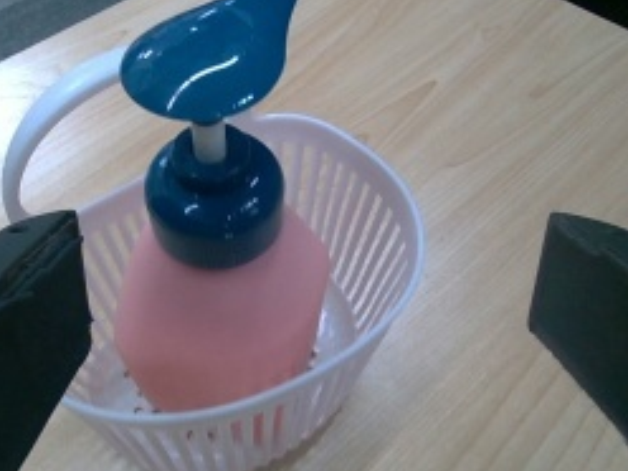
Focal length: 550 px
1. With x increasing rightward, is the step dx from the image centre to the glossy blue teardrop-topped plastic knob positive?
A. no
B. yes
A.
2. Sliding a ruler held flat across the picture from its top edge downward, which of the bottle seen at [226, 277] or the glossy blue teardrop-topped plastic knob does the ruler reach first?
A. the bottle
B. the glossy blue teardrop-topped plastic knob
B.
